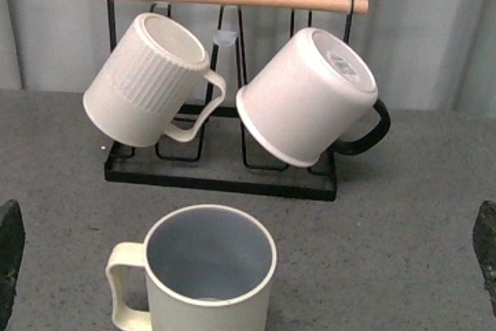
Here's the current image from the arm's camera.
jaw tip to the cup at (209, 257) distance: 316 mm
